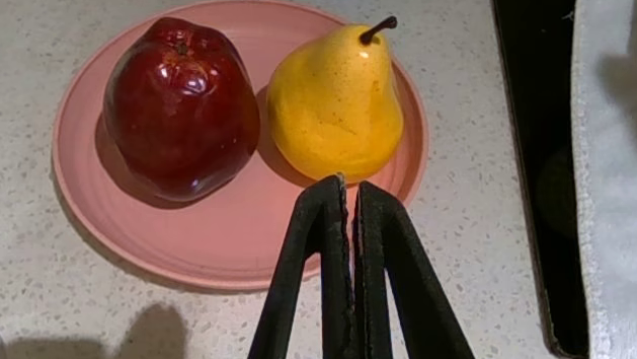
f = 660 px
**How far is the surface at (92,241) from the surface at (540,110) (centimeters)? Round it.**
27 cm

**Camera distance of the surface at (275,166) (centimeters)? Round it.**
36 cm

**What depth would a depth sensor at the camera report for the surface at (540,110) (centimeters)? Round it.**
41 cm

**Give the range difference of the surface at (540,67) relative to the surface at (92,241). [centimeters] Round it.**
10 cm

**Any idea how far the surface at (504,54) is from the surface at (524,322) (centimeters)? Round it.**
19 cm

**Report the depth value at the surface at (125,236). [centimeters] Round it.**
32 cm

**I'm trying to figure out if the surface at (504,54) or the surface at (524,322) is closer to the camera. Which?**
the surface at (524,322)

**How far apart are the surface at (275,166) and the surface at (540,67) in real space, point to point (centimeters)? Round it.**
19 cm

